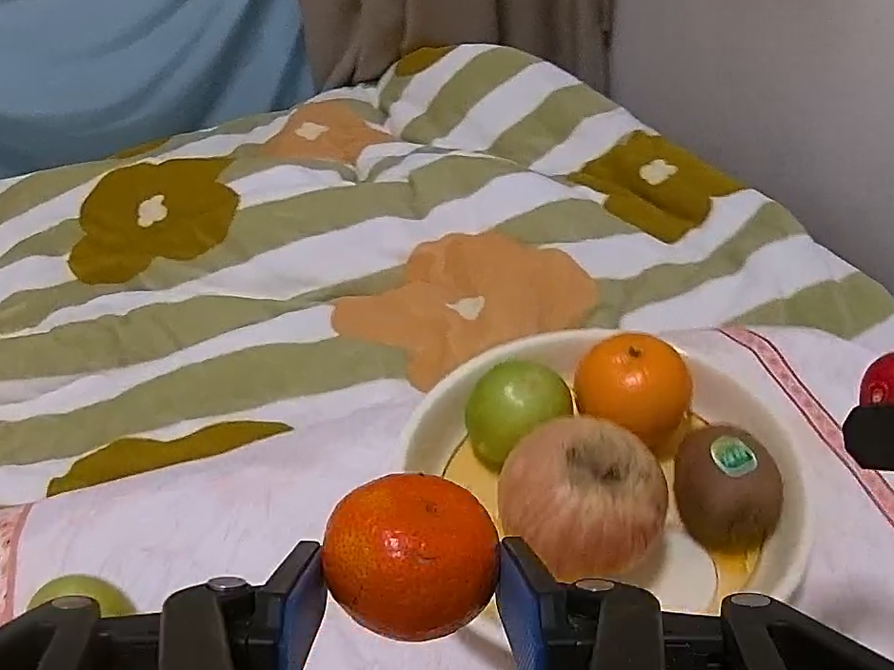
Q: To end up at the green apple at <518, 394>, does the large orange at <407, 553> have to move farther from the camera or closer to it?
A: Farther.
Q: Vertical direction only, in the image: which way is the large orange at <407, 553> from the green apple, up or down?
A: Down.
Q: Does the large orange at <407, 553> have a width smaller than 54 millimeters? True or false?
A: True.
